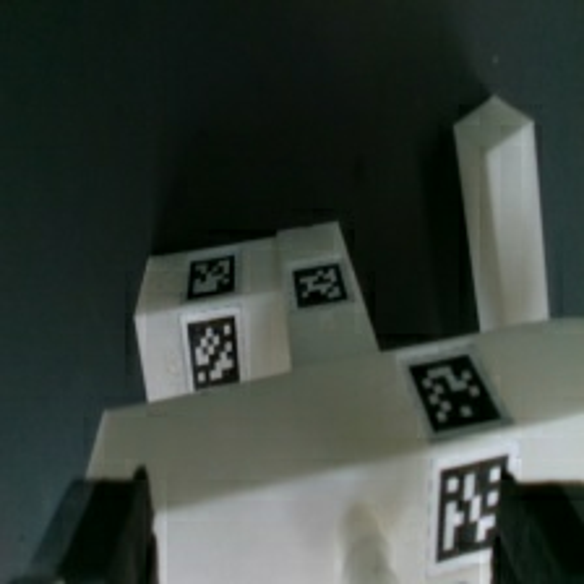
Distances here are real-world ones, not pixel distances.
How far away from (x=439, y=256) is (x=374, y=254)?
3.4 centimetres

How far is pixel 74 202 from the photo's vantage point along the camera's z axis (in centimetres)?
18.3

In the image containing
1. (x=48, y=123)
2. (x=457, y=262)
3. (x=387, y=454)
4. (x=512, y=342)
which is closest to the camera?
(x=387, y=454)

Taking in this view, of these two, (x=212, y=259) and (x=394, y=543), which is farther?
(x=212, y=259)

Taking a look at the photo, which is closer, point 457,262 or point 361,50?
point 361,50

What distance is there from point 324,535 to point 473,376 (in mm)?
54

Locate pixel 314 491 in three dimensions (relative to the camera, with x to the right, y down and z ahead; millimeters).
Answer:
(5, 30, 109)

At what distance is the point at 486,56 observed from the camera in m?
0.188

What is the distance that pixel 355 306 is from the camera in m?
0.157

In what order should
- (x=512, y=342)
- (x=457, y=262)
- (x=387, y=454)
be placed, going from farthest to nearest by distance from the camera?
1. (x=457, y=262)
2. (x=512, y=342)
3. (x=387, y=454)

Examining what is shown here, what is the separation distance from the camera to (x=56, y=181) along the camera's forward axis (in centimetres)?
18.0

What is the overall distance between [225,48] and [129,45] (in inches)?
1.55

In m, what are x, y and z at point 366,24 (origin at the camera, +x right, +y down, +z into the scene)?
(0.030, -0.064, 0.179)

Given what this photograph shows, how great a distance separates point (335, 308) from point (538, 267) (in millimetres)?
96

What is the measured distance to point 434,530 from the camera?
118mm

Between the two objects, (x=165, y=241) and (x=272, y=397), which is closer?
(x=272, y=397)

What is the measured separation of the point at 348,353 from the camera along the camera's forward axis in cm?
14.1

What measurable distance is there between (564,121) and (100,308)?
0.229 metres

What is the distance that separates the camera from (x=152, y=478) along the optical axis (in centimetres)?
11.3

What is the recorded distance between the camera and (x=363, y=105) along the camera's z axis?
0.187m

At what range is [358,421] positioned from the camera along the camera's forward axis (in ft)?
0.391

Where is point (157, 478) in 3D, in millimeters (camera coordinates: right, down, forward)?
(-38, 29, 113)

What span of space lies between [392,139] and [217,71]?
0.267ft
